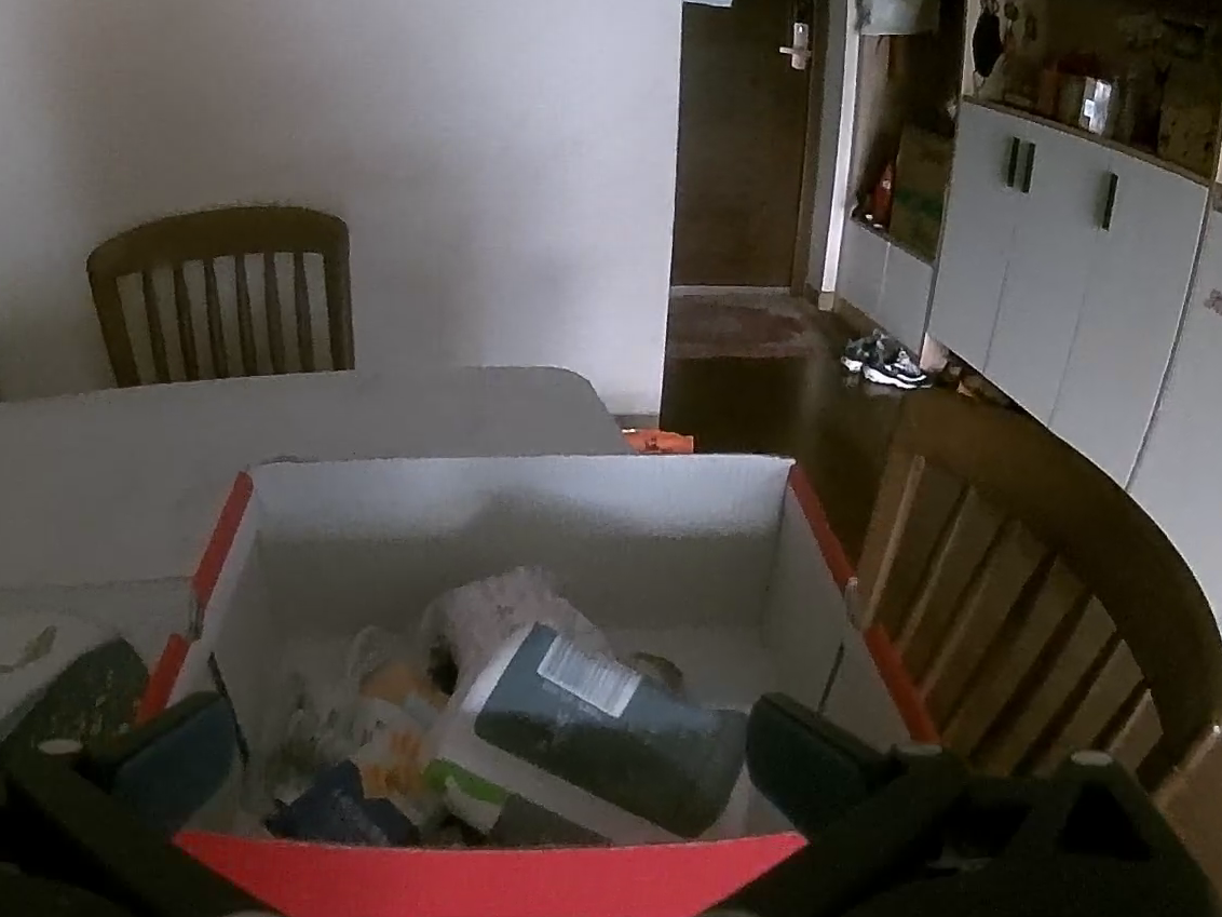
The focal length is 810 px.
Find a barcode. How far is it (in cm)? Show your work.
Position in the image: (603, 684)
Edges: (544, 656), (631, 699)
Span in the image = sqrt((631 - 544)^2 + (699 - 656)^2) = 97 px
Actual span ≈ 3.3 cm
Distance from the camera = focal length * actual span / span in the image = 810 * 3.3 / 97 = 27.6 cm
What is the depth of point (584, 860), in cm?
21.3
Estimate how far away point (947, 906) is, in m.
0.054
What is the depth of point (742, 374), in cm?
251.3
